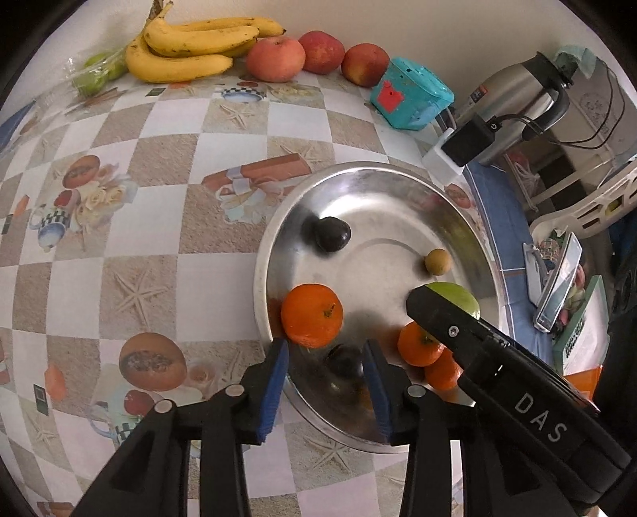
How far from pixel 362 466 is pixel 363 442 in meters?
0.054

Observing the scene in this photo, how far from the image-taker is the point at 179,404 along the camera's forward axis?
0.412 ft

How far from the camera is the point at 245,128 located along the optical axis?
0.195 meters

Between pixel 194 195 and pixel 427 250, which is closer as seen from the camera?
pixel 194 195

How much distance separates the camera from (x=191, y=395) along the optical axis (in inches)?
5.14

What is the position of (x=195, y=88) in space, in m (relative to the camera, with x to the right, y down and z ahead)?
(-0.147, -0.222, 0.189)

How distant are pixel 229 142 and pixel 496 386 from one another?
247 mm

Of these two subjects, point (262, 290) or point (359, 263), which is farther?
point (359, 263)

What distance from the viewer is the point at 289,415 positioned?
0.486ft

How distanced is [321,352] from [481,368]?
11.6 centimetres

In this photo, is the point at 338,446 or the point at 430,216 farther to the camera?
the point at 430,216

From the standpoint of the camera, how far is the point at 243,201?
0.583ft

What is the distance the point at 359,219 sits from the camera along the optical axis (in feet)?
0.676

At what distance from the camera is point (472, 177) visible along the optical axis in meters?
0.310

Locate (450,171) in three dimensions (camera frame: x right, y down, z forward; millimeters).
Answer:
(159, -135, 252)

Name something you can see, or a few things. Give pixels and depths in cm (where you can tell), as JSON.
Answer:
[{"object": "green bagged fruit", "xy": [96, 76]}, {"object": "steel kettle", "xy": [518, 103]}, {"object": "blurred dark plum", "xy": [343, 360], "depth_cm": 15.9}, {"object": "steel bowl", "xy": [458, 207]}]

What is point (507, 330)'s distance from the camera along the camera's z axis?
245 mm

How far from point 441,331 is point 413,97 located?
277 millimetres
